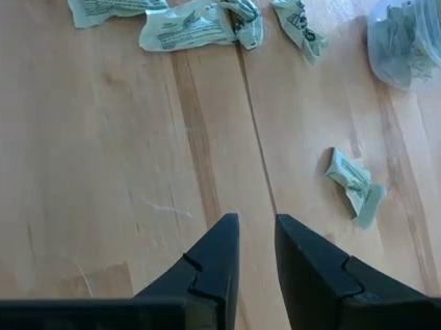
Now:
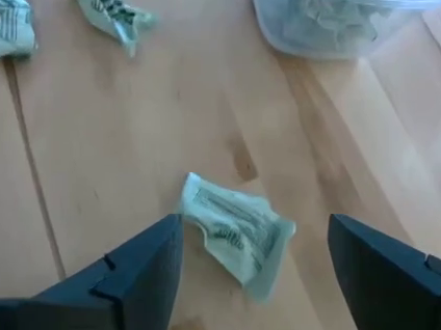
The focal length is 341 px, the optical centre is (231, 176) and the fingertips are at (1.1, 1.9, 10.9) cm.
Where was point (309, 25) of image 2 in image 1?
[402, 67]
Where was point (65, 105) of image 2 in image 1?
[270, 88]
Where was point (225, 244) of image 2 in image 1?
[355, 193]
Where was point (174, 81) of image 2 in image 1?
[325, 85]
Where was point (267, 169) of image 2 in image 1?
[366, 153]
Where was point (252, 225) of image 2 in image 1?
[364, 185]
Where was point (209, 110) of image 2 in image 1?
[341, 110]
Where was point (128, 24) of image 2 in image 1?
[309, 40]
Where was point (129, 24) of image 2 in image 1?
[309, 41]
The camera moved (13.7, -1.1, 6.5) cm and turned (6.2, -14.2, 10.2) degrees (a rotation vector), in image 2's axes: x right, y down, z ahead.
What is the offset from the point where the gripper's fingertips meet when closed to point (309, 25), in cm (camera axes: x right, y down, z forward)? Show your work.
In image 1: (402, 67)
Lens distortion: small
Without the rotation = (402, 67) rotated by (-6.2, 14.2, -10.2) degrees = (492, 52)
Disparity in x = 492 - 309 = 183 px
Pixels from centre = 492 - 231 = 261 px
Depth = (focal length * move right - pixels from centre * move ahead) / disparity = (341 * 13.7 - 261 * 6.5) / 183 = (4671.7 - 1696.5) / 183 = 2975.2 / 183 = 16.3 cm
Right of the camera = (x - centre x) * depth / focal length = (309 - 231) * 16.3 / 341 = 3.7 cm
Down from the camera = (y - centre y) * depth / focal length = (25 - 176) * 16.3 / 341 = -7.2 cm
Offset = (right, down, depth) - fingertips = (3.7, -7.2, 16.3) - (1.1, 1.9, 10.9) = (2.6, -9.1, 5.4) cm
Is that point where the fingertips would close? no
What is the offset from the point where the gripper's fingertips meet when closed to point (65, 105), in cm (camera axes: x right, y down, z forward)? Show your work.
In image 1: (270, 88)
Lens distortion: small
Without the rotation = (270, 88) rotated by (-6.2, 14.2, -10.2) degrees = (344, 109)
Disparity in x = 344 - 65 = 279 px
Pixels from centre = 344 - 231 = 113 px
Depth = (focal length * move right - pixels from centre * move ahead) / disparity = (341 * 13.7 - 113 * 6.5) / 279 = (4671.7 - 734.5) / 279 = 3937.2 / 279 = 14.1 cm
Right of the camera = (x - centre x) * depth / focal length = (65 - 231) * 14.1 / 341 = -6.9 cm
Down from the camera = (y - centre y) * depth / focal length = (105 - 176) * 14.1 / 341 = -2.9 cm
Offset = (right, down, depth) - fingertips = (-6.9, -2.9, 14.1) - (1.1, 1.9, 10.9) = (-8.0, -4.8, 3.2) cm
Is that point where the fingertips would close? no
